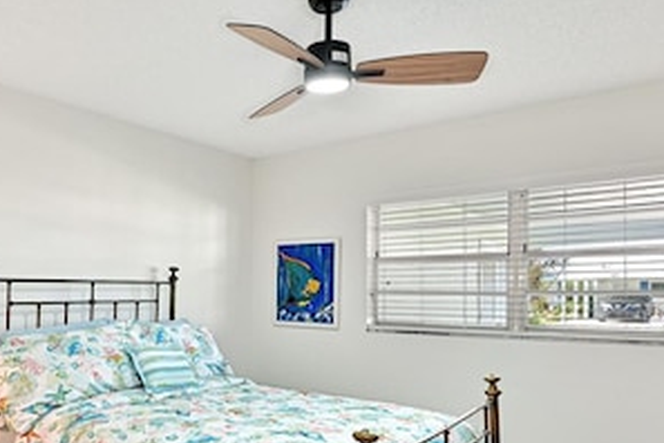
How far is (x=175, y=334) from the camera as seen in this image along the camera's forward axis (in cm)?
346

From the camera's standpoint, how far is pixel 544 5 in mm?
2705

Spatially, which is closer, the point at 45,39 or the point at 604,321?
the point at 45,39

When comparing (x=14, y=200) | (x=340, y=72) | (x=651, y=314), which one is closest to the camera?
(x=340, y=72)

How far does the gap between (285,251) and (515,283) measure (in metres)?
1.64

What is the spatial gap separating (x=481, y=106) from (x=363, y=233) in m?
1.11

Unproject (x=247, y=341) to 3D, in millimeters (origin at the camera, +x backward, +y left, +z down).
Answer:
(-4822, 678, 940)

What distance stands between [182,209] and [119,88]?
3.93ft

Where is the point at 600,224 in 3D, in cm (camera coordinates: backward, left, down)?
(-382, -140, 4)

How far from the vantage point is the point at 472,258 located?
4.15 metres

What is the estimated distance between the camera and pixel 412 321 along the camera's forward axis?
4300mm

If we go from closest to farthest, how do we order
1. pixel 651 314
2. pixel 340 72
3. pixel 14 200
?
pixel 340 72
pixel 14 200
pixel 651 314

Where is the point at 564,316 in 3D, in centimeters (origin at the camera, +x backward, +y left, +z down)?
(-386, -126, 56)

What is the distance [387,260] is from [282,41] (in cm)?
254

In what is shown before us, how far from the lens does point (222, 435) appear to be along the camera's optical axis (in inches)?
88.4

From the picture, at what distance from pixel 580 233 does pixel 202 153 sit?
7.99 ft

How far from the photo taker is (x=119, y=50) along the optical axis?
279cm

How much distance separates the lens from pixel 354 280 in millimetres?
4498

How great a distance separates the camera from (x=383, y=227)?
448 centimetres

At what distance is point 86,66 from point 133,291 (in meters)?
1.48

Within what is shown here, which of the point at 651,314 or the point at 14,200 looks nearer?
the point at 14,200

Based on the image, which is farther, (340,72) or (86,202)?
(86,202)

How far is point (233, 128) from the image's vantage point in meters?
4.15
